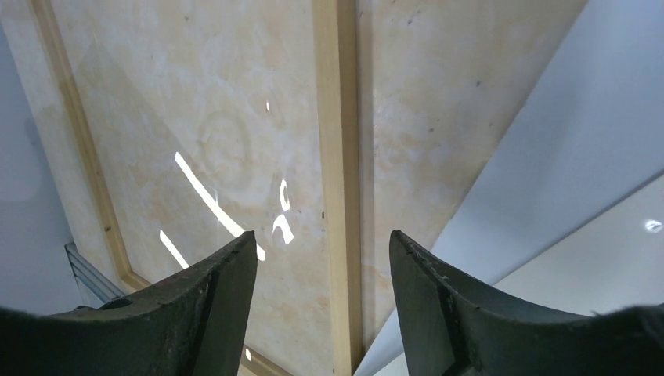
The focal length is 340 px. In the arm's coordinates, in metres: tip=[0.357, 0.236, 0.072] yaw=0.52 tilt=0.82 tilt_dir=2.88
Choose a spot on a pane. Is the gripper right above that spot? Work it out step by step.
Pane: at (203, 196)
Where the gripper would land: (383, 201)
Error right in the image ≈ -0.179 m
Error up in the image ≈ -0.036 m
Image right, in the arm's axes = (cos(yaw), sin(yaw)) = (cos(0.52), sin(0.52)) = (0.868, 0.497)
Image up, in the arm's axes = (-sin(yaw), cos(yaw)) = (-0.497, 0.868)
Move = error right × image right + error up × image up = -0.179 × (0.868, 0.497) + (-0.036) × (-0.497, 0.868) = (-0.137, -0.120) m
New position = tip + move = (0.357, 0.236) + (-0.137, -0.120) = (0.220, 0.116) m
Distance to move = √((-0.137)² + (-0.120)²) = 0.182 m
Lined up (within 0.02 m)? 0.182 ≥ 0.02, so no
